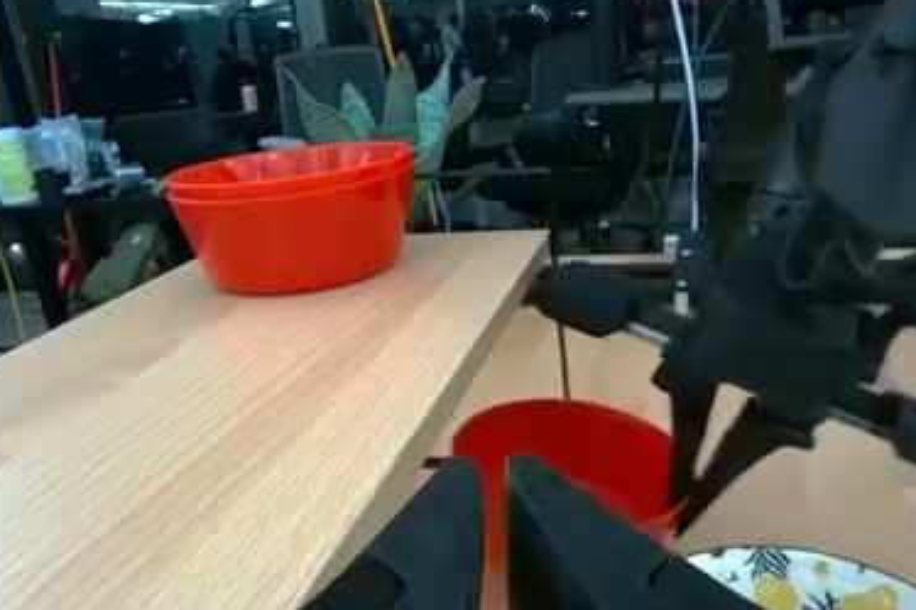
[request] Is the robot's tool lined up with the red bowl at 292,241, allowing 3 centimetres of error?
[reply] no
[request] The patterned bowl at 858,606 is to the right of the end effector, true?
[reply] yes
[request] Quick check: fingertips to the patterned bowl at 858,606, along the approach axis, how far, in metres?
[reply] Estimated 0.14 metres.
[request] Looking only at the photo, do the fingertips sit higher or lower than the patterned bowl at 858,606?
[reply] In the photo, the fingertips appear higher than the patterned bowl at 858,606.
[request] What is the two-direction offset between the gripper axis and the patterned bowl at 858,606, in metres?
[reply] The gripper should go 0.15 metres right and 0.13 metres down.
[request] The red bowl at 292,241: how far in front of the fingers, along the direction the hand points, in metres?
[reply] Estimated 0.25 metres.
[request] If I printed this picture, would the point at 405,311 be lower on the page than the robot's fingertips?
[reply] No.
